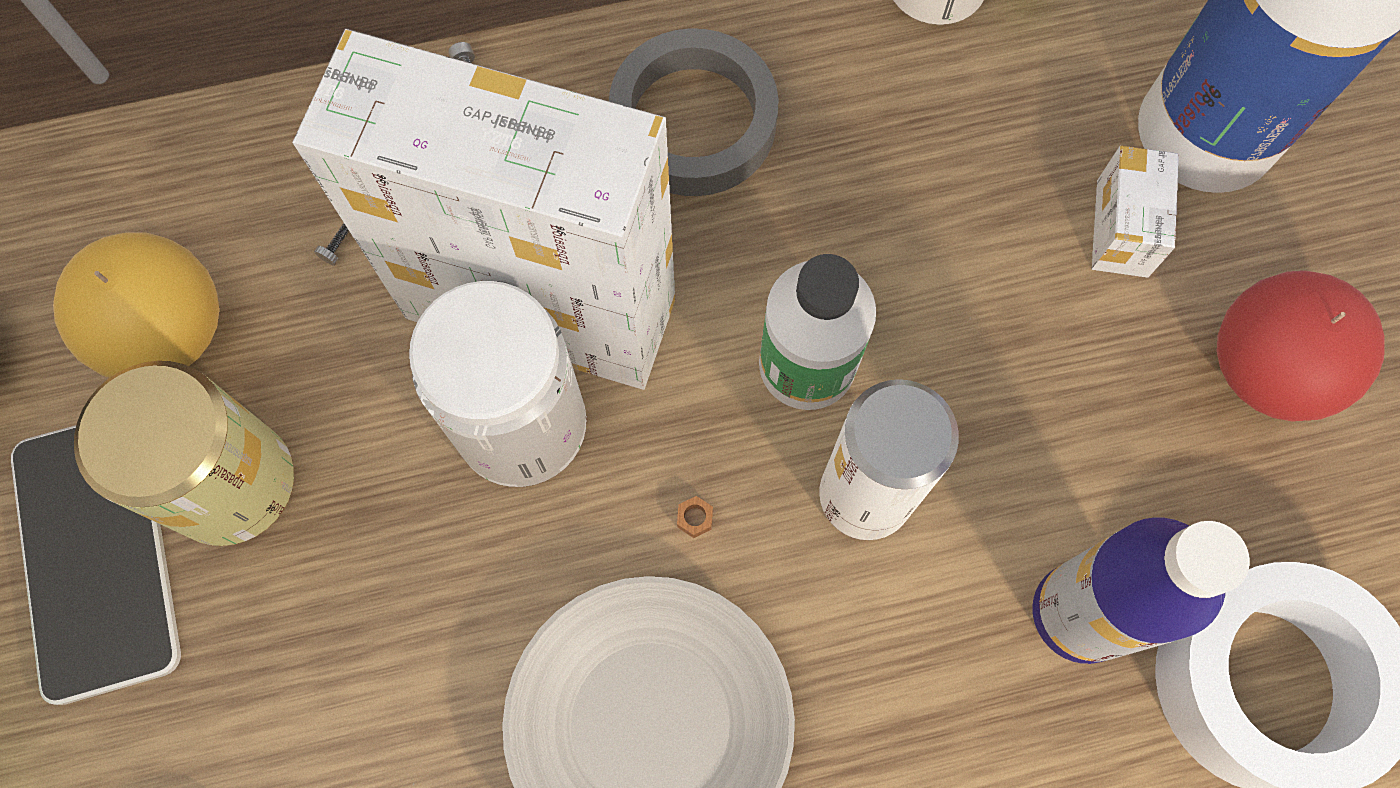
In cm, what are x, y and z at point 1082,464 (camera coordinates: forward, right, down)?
(69.1, 21.9, 4.0)

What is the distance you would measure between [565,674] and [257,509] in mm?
188

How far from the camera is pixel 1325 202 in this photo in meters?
0.741

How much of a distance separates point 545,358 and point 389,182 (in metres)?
0.107

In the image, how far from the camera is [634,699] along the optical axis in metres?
0.648

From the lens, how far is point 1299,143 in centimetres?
75.4

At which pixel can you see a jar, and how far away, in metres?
(499, 382), 0.566 metres

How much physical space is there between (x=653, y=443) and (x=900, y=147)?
244 mm

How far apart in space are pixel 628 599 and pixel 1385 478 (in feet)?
1.431

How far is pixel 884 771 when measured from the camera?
64.0 centimetres

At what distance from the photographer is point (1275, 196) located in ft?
2.436

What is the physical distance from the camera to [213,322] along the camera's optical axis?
681 mm

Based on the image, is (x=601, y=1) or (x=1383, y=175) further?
(x=601, y=1)

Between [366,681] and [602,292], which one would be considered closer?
[602,292]

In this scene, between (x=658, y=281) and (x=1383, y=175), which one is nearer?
(x=658, y=281)

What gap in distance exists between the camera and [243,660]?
25.90 inches

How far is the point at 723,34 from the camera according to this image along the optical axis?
0.750 m

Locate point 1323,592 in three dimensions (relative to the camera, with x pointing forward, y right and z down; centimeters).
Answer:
(62.1, 32.1, 10.2)

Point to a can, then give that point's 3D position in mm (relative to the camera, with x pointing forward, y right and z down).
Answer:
[887,458], at (554, 86, 30)
